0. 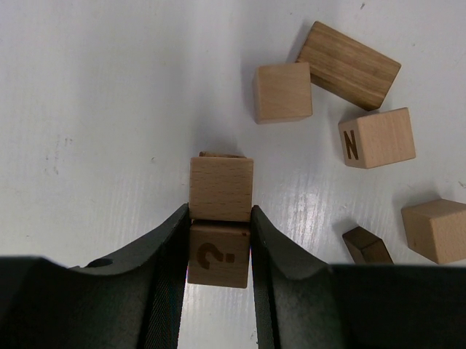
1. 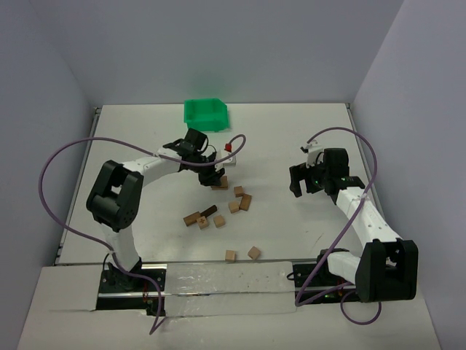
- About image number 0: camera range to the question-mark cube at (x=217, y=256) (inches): 5.2
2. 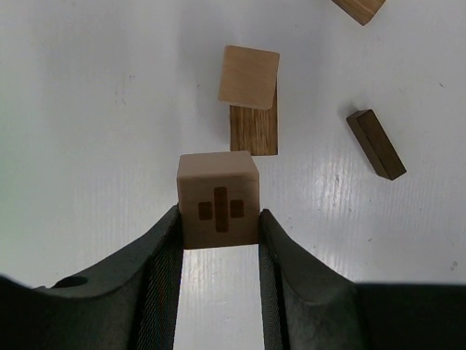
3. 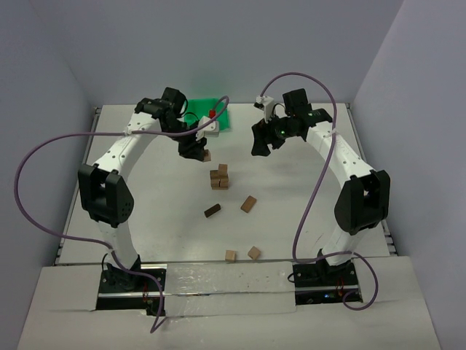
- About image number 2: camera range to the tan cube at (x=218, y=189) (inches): 5.1
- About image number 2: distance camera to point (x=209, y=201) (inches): 5.2
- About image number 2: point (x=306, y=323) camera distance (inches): 2.0
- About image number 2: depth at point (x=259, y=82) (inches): 7.6
